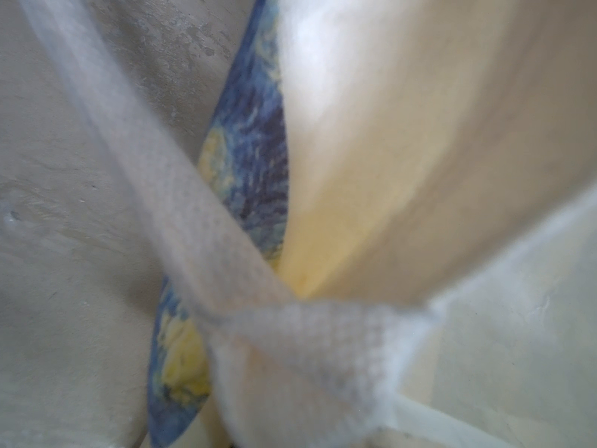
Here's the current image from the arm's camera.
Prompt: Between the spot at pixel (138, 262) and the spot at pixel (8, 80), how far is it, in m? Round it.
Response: ~0.11 m

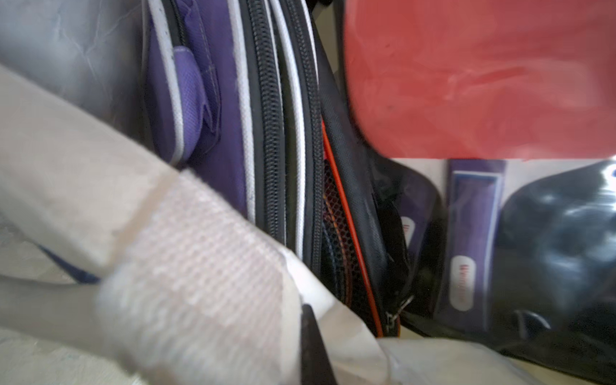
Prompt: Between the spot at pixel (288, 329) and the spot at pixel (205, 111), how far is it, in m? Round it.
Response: ~0.09 m

